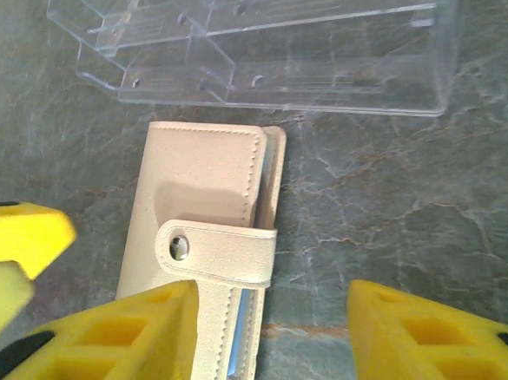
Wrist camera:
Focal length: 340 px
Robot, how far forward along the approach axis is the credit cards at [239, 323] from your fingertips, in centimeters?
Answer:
Still 2.2 cm.
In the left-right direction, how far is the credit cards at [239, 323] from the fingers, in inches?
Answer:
0.5 in to the left, more or less.
